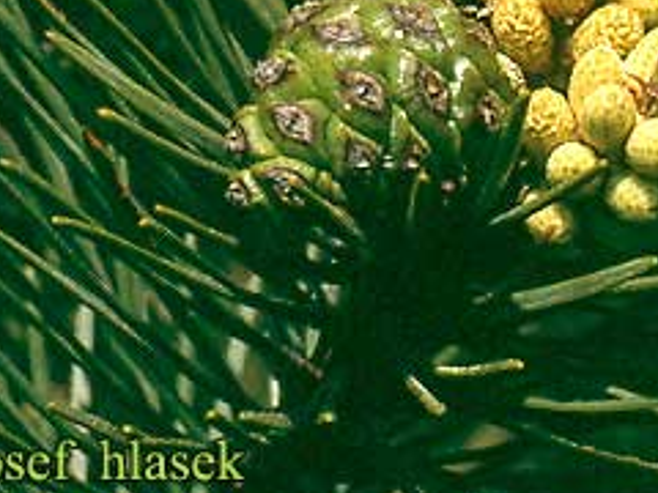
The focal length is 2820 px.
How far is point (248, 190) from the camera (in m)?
0.254
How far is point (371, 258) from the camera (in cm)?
26.2
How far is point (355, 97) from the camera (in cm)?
25.2
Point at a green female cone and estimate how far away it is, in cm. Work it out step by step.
Pixel: (376, 99)
Opposite edges: (231, 130), (514, 72)
Size in pixels = sqrt((514 - 231)^2 + (130 - 72)^2) = 289 px
Physical size ≈ 2.6 cm
Distance = focal length * physical size / size in pixels = 2820 * 2.6 / 289 = 25.4 cm
